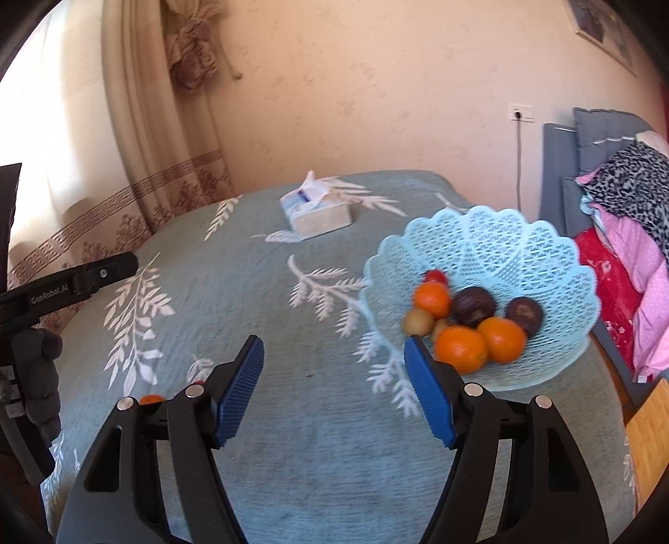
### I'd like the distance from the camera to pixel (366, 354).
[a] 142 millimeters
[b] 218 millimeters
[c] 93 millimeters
[b]

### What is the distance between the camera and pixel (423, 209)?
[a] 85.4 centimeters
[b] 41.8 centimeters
[b]

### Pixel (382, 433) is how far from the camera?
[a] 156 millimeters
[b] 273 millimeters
[a]

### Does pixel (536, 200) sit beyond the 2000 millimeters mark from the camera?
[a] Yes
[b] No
[b]

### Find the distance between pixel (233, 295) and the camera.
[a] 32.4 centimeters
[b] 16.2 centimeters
[a]

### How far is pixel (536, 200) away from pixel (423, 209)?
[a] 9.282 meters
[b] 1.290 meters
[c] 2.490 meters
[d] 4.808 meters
[b]

